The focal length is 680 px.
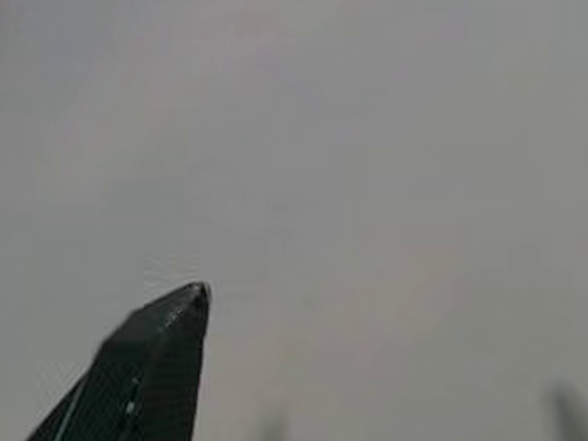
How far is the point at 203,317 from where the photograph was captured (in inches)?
4.26

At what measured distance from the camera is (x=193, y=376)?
0.101m

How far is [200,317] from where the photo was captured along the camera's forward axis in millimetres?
106

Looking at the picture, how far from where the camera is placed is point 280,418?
0.185 metres

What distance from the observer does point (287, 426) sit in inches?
7.21

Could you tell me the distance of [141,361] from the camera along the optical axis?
3.26 inches

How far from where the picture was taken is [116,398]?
0.078 metres
